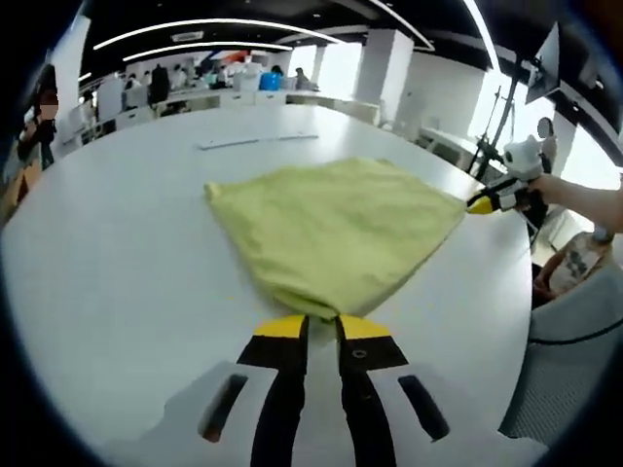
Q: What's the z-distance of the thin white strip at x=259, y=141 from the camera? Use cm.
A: It's about 39.6 centimeters away.
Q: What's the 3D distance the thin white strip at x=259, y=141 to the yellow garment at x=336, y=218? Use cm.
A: The distance is about 28.6 centimeters.
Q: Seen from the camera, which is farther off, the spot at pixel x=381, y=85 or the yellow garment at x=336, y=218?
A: The more distant is the spot at pixel x=381, y=85.
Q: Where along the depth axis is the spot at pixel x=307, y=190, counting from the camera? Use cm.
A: 25.6 centimeters or so.
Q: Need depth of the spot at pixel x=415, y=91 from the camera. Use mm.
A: Approximately 3797 millimeters.
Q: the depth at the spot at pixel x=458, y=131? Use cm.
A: Somewhere near 341.8 centimeters.
